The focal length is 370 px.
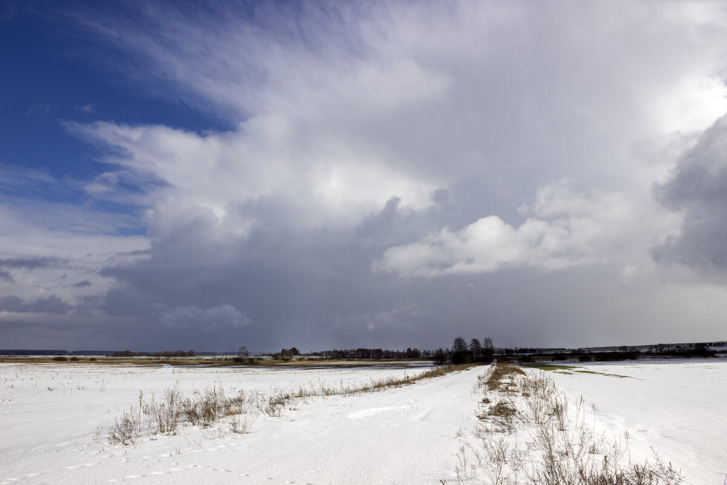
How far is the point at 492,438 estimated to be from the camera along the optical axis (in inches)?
366

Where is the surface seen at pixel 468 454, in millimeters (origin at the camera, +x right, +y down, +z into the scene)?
(2235, 4528, 7977)

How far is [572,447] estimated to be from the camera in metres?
8.15

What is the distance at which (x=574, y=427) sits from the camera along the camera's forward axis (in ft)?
35.1

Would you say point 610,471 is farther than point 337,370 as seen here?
No

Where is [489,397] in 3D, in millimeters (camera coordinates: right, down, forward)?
(6388, 7866, 18953)

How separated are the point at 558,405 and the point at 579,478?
827 centimetres

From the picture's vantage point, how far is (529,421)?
11406 mm

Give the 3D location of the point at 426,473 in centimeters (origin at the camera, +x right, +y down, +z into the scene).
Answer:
(113, 415, 670)

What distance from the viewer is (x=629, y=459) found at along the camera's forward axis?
24.3ft

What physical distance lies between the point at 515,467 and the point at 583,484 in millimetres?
1446

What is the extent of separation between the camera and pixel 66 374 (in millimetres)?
47969

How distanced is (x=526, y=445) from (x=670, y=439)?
4785mm

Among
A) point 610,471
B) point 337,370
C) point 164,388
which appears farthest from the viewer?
point 337,370

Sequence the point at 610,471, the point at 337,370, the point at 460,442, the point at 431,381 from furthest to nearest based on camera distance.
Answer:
the point at 337,370 > the point at 431,381 > the point at 460,442 > the point at 610,471

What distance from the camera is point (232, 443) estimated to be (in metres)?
9.26

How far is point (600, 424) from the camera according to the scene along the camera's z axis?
1200 cm

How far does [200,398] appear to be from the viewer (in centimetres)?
1989

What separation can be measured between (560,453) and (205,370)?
7769 cm

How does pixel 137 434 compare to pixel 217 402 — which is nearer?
pixel 137 434

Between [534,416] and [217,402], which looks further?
[217,402]

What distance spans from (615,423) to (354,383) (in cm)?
2636

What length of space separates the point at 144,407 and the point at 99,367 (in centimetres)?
7231
